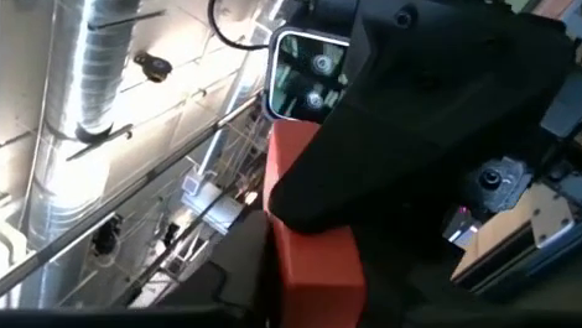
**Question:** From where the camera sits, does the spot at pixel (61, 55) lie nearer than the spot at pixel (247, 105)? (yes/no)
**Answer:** yes

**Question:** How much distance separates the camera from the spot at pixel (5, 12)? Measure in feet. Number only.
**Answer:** 7.7

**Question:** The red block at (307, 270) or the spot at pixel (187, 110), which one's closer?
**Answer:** red block at (307, 270)

